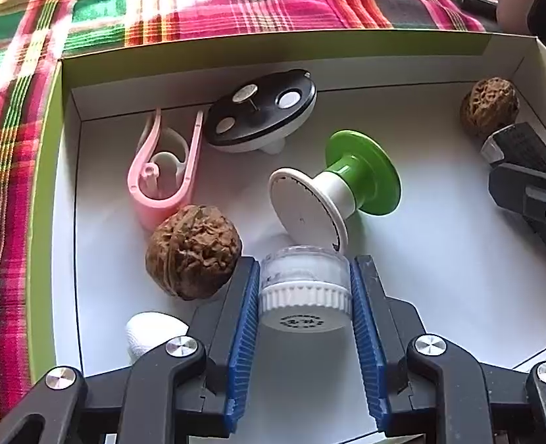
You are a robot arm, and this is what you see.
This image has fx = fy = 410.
<question>is the camera less than 6.9 cm away from the black-and-white disc @ (260,110)
Write 1 for yes and 0 for no.</question>
<answer>0</answer>
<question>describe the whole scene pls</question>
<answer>A shallow box with a pale inside and a green rim sits on colorful plaid fabric, holding walnuts, a pink clip, a black-and-white disc, a green-and-white spool-like piece and a white rounded object. Dark gripper fingers with blue pads reach in from the bottom, on either side of a small clear and white container. Part of another dark object shows at the right edge.</answer>
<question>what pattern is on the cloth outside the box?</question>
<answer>It's a bright multicolored plaid.</answer>
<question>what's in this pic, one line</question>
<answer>A gripper with blue-lined fingers is around a small clear and white container in a shallow box of odds and ends, including walnuts and a pink clip.</answer>
